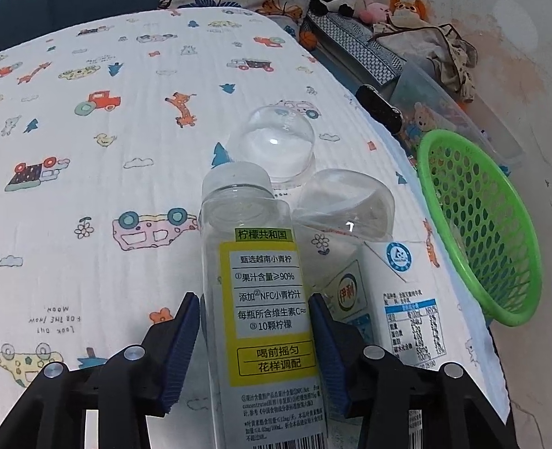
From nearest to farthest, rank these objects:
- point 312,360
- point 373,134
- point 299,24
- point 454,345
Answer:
1. point 312,360
2. point 454,345
3. point 373,134
4. point 299,24

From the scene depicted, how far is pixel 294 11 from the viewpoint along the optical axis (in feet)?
3.035

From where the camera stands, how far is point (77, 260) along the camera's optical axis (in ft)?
0.447

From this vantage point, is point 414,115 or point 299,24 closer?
point 414,115

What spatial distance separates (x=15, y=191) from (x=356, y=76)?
3.573 ft

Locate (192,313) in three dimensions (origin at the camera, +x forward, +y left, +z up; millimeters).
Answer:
(105, 33, -35)

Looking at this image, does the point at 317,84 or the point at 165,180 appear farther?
the point at 317,84

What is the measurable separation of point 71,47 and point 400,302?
0.435 meters

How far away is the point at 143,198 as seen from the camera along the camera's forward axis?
0.168m

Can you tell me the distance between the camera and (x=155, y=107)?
0.214 metres

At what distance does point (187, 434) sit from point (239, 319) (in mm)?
79

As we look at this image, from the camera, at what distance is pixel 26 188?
0.145 metres

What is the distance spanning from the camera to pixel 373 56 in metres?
0.846

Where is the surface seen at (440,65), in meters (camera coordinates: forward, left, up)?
(0.740, -0.581, 0.544)

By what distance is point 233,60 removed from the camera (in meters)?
0.283

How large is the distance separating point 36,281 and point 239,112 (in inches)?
8.20

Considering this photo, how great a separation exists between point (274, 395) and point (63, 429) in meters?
0.070

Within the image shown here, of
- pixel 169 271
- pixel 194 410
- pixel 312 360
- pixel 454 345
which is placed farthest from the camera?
pixel 454 345

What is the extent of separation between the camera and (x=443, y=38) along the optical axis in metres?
0.668

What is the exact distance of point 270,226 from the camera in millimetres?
120

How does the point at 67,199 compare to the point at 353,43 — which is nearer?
the point at 67,199

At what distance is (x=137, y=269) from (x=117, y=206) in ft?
0.153

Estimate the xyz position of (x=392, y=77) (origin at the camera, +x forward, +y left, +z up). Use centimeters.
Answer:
(79.8, -39.9, 48.8)
